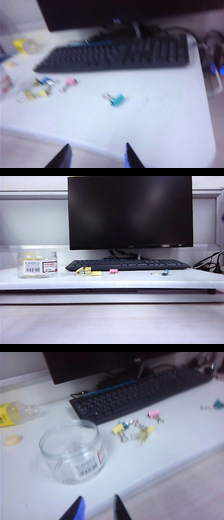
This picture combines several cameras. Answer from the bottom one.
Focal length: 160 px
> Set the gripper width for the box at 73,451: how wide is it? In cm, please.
Roughly 9.6 centimeters.
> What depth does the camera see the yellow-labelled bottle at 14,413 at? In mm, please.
Roughly 440 millimeters.
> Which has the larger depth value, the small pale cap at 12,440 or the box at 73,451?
The small pale cap.
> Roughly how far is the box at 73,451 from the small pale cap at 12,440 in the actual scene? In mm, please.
Roughly 232 millimeters.
